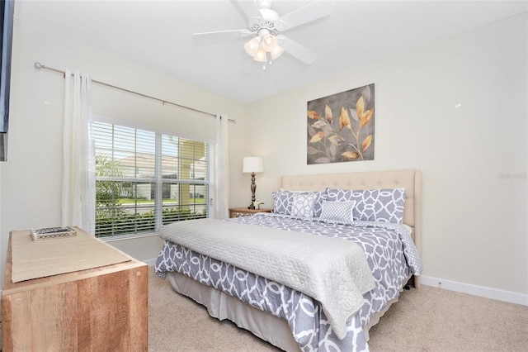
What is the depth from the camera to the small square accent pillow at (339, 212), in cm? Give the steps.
Edge pixels: (319, 215), (353, 215)
True span parallel to the image plane ≈ 36.3 cm
Span in the image = 353 - 319 = 34 px
Focal length ≈ 250 px
Depth = focal length · true span / span in the image = 250 · 36.3 / 34 = 266.9 cm
